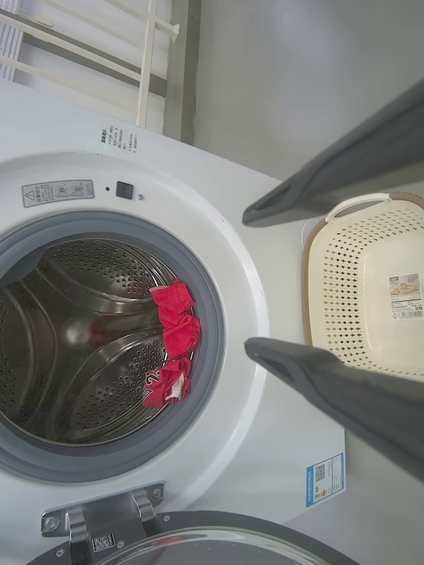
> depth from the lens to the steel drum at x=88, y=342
Somewhere near 69.7 centimetres.
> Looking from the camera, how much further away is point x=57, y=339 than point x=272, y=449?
Approximately 19.6 centimetres.
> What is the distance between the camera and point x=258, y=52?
It's roughly 101.3 centimetres from the lens.
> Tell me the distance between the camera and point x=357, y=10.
Estimated at 65.5 centimetres.
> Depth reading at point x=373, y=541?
Maybe 51.5 centimetres.
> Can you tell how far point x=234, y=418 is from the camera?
Its depth is about 45.5 centimetres.
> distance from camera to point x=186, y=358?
50.5 centimetres or so.
